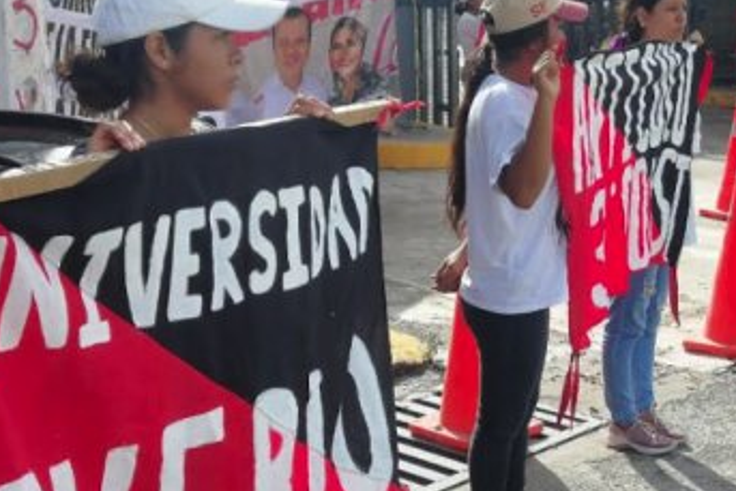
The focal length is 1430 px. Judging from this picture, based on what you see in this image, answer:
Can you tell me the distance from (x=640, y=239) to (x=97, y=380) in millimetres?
3127

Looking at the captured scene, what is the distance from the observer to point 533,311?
13.2 feet

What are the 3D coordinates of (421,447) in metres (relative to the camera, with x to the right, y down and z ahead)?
(0.20, 0.76, 5.39)

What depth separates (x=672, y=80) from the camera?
5334 mm

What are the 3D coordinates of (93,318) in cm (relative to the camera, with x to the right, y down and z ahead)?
(-43, 12, 229)

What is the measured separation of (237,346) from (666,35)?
119 inches

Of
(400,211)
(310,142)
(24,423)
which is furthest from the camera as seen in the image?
(400,211)

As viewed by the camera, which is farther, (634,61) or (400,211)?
(400,211)

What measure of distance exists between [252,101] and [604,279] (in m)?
3.47

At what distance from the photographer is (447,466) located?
17.0 ft

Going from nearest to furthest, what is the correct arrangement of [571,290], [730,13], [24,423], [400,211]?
[24,423] → [571,290] → [400,211] → [730,13]

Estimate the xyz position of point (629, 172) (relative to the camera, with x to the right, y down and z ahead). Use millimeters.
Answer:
(945, -263, 5143)

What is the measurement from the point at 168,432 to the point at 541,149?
5.64 ft

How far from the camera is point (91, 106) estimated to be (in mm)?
2637

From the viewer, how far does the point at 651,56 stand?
17.0 ft

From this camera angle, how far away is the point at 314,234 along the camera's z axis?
282cm

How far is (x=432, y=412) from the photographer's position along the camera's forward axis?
18.6ft

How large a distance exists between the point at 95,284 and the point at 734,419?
4.02 metres

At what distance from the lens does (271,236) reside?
2.68m

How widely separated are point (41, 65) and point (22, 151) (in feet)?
4.82

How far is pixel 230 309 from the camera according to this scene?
2.58 meters

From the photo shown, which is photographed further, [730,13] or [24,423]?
[730,13]
